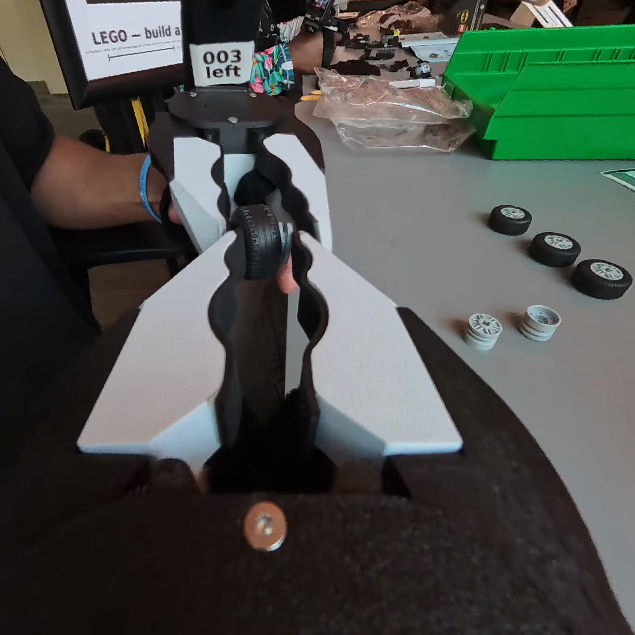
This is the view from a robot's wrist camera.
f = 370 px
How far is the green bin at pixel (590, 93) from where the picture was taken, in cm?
37.3 cm
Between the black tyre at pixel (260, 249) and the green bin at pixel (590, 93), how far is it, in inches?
16.6 in
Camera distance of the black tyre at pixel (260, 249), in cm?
13.5 cm
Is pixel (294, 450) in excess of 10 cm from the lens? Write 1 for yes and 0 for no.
1
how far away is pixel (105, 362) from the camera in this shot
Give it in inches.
3.0 in
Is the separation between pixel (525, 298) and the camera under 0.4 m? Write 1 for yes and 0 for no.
1
